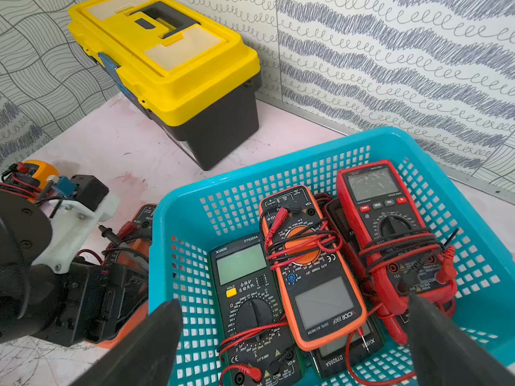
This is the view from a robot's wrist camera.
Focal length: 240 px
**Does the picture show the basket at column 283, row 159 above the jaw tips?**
yes

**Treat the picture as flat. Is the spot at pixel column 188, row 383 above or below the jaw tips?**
below

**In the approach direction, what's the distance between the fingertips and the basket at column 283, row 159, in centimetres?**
23.7

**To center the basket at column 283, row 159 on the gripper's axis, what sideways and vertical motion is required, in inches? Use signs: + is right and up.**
[-0.4, -1.6]

